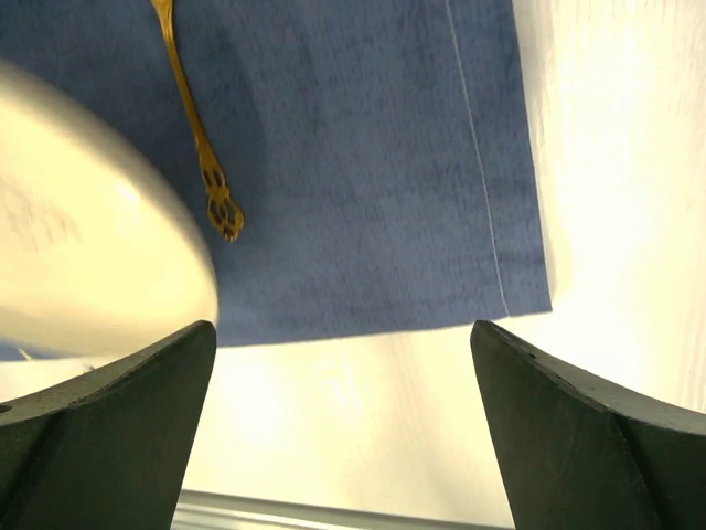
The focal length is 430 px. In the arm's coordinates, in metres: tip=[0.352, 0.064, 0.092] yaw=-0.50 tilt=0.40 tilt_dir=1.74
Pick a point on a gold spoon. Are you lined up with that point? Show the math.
Gold spoon: at (226, 215)
Where the gripper would land: (382, 233)
Offset right in the picture ≈ -0.083 m
Offset up in the picture ≈ -0.002 m
Picture right, in the arm's axes = (cos(yaw), sin(yaw)) = (cos(-0.50), sin(-0.50)) = (0.878, -0.479)
Picture up, in the arm's axes = (-sin(yaw), cos(yaw)) = (0.479, 0.878)
Move = offset right * picture right + offset up * picture up = -0.083 * (0.878, -0.479) + (-0.002) * (0.479, 0.878) = (-0.074, 0.038) m
New position = tip + move = (0.352, 0.064) + (-0.074, 0.038) = (0.278, 0.102) m
Length of the move = sqrt((-0.074)^2 + 0.038^2) = 0.083 m
Lined up (within 0.02 m)? 0.083 >= 0.02, so no
